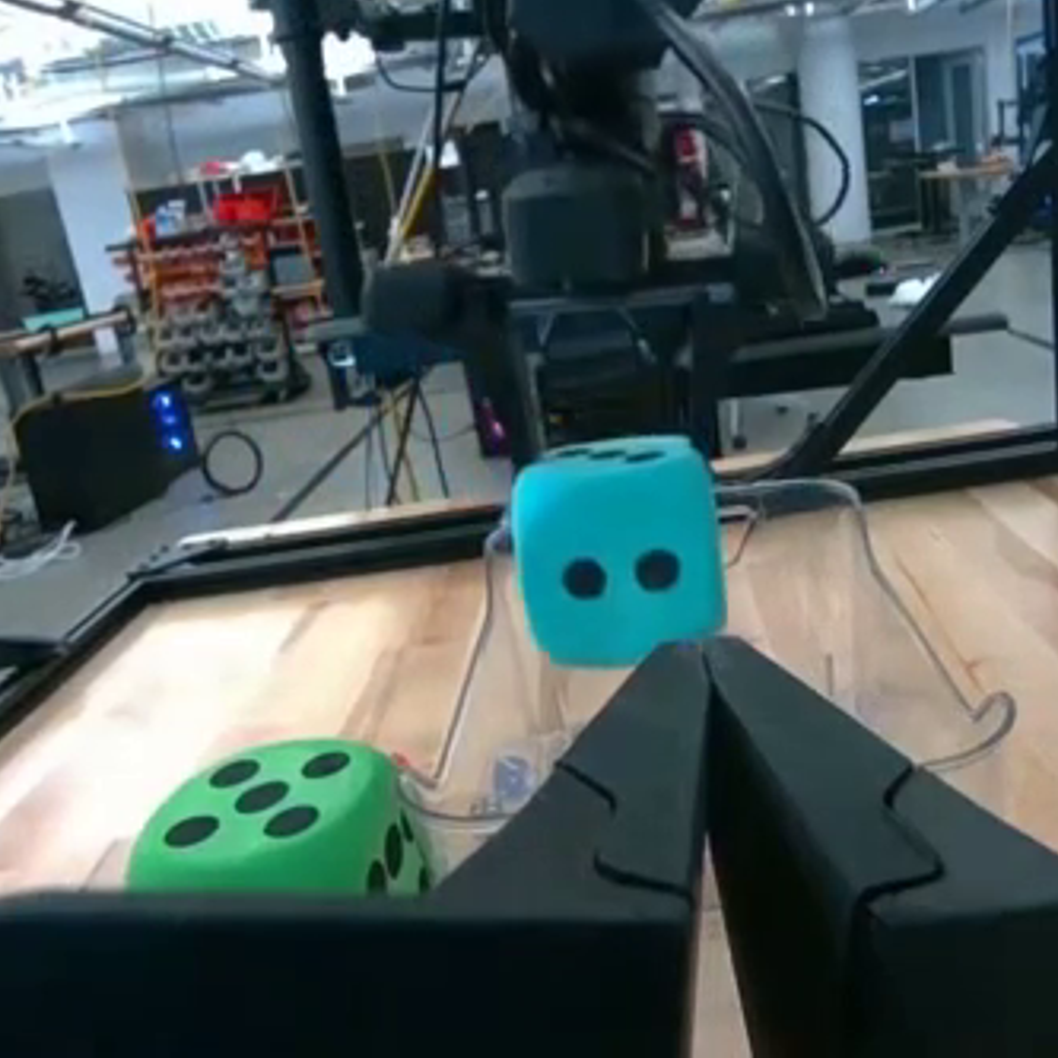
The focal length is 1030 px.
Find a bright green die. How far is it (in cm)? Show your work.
Location: (287, 821)
Edge pixels: (154, 816), (408, 816)
Apparent span = 408 - 154 = 254 px
True span ≈ 8.1 cm
Depth = focal length * true span / apparent span = 1030 * 8.1 / 254 = 32.8 cm
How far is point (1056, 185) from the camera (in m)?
0.702
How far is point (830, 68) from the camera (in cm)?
462.2
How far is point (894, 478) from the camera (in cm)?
76.5
